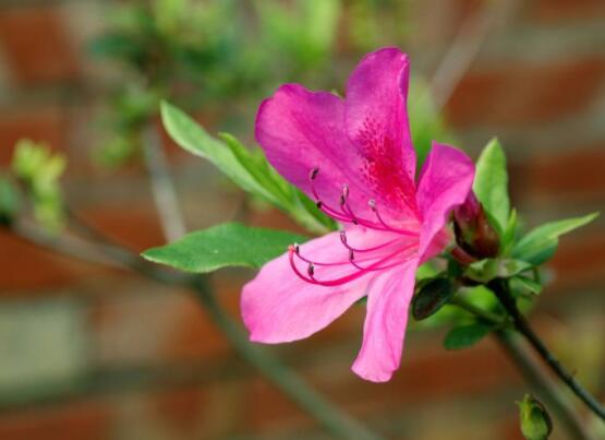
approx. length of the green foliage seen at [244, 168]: 4.3 cm
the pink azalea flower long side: 6.3 cm
